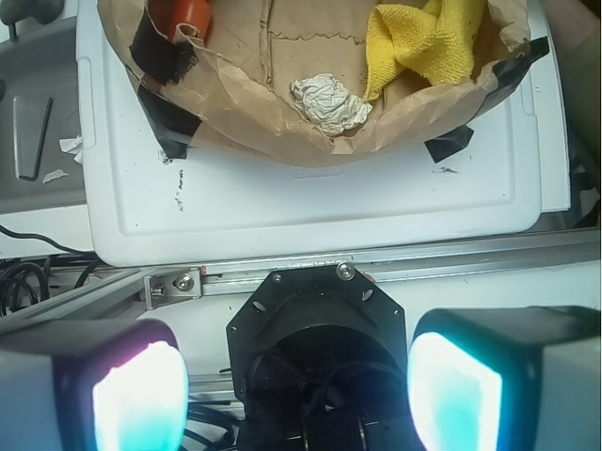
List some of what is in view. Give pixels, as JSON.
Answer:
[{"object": "white tray", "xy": [310, 210]}, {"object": "metal rail", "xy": [377, 268]}]

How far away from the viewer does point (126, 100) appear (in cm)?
25.6

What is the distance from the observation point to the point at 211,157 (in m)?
0.256
